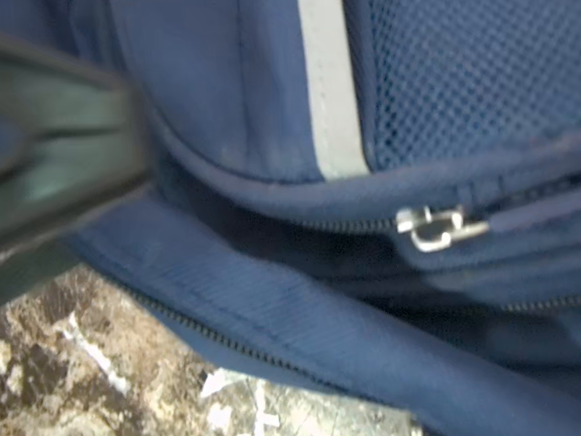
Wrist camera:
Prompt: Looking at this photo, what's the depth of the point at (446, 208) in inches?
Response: 2.9 inches or so.

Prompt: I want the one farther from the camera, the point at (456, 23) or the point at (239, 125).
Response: I'd go with the point at (239, 125).

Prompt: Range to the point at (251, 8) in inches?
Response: Roughly 4.0 inches.

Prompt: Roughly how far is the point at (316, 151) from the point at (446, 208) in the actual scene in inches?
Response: Around 1.0 inches.

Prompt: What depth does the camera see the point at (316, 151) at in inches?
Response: Depth: 3.2 inches.

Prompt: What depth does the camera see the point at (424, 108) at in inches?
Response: Approximately 2.9 inches.

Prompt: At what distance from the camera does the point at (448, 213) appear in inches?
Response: 2.9 inches or so.

